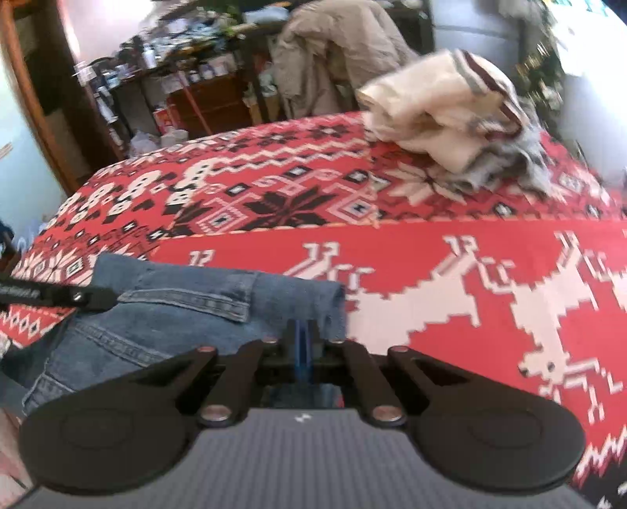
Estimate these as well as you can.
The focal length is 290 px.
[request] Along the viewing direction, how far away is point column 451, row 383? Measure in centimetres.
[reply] 6.6cm
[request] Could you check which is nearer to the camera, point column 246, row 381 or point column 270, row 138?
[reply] point column 246, row 381
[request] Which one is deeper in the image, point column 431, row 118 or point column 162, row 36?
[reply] point column 162, row 36
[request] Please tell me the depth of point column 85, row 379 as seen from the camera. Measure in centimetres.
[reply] 14.5cm
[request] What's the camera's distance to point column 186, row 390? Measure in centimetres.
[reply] 6.5cm
